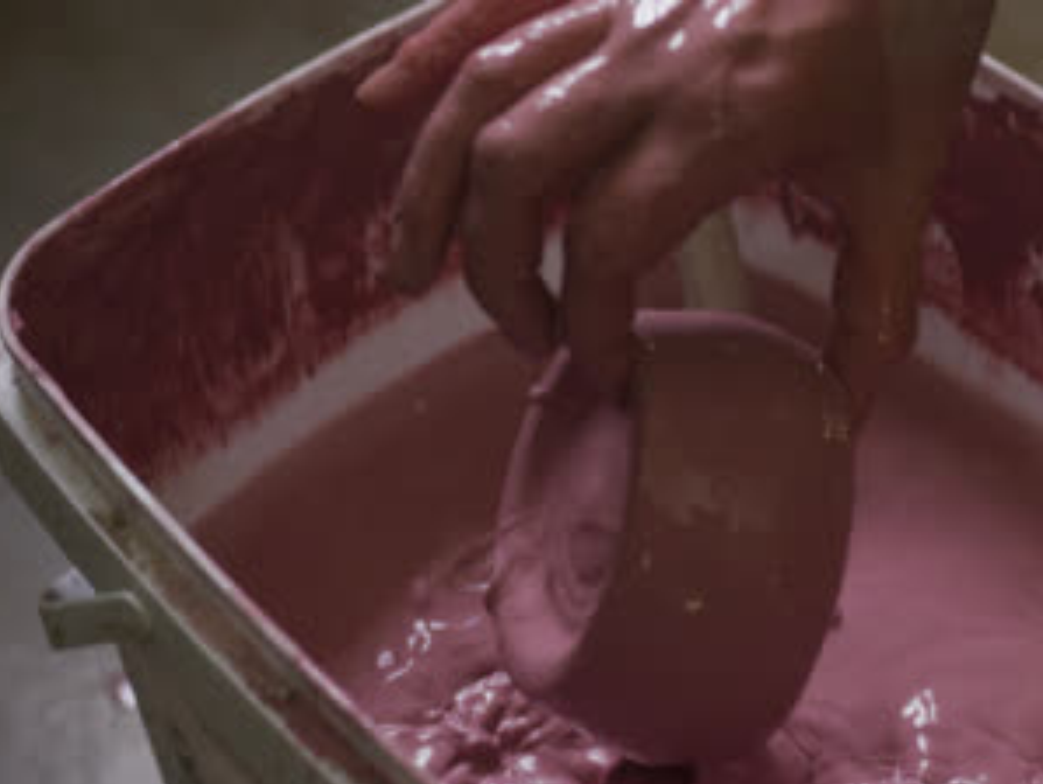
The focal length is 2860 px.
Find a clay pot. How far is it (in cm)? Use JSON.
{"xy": [680, 540], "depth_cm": 78.3}
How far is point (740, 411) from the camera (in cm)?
78.9
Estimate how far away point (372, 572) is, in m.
0.999
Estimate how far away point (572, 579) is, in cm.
81.0
